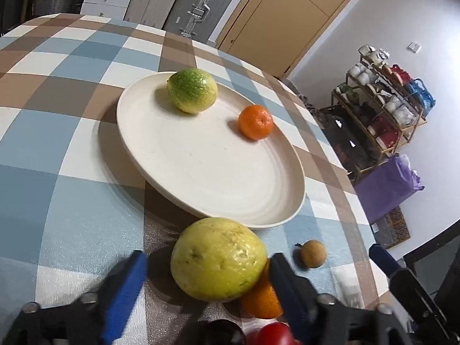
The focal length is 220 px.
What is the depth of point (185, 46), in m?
0.362
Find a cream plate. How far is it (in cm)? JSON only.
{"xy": [199, 161], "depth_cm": 19.0}
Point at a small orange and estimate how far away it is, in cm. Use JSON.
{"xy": [256, 123], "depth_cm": 22.9}
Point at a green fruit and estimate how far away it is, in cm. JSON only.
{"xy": [218, 259], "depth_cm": 9.9}
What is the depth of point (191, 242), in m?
0.107
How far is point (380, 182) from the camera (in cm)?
102.7
